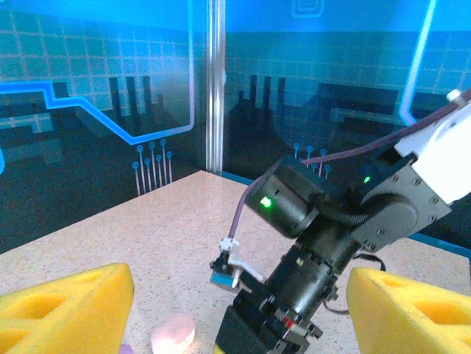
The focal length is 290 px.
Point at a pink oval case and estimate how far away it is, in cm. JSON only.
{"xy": [173, 334], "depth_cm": 35.6}
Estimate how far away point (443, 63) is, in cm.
53.3
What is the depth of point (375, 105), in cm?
62.1
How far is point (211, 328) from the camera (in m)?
0.393
